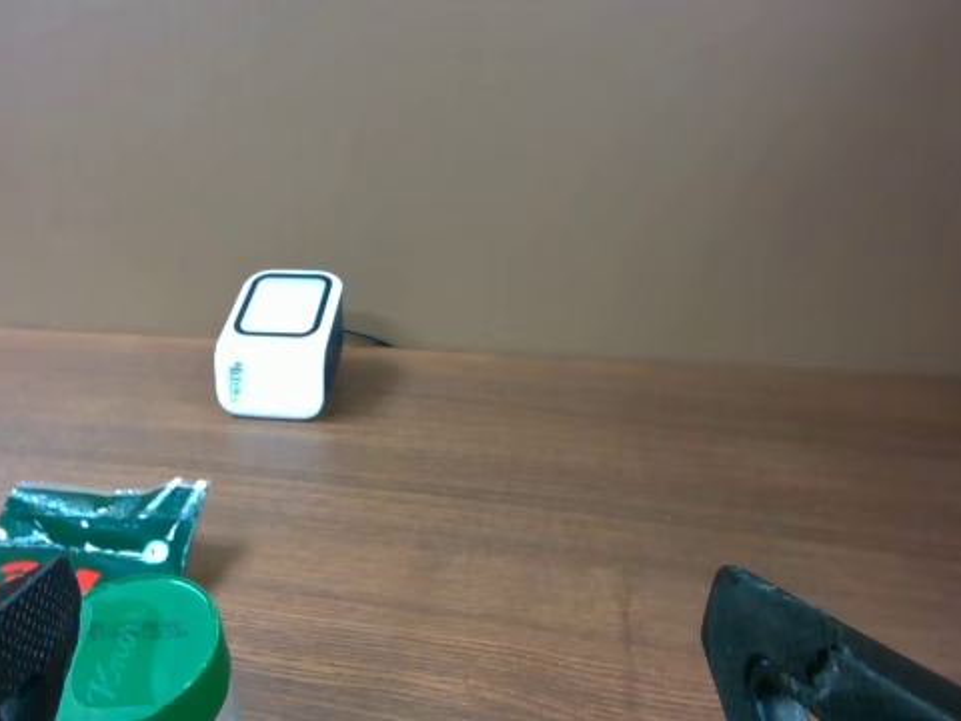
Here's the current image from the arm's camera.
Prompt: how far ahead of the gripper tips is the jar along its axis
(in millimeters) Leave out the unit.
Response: 44

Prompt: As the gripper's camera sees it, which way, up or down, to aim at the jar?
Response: down

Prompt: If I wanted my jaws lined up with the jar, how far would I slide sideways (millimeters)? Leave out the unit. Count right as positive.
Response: -61

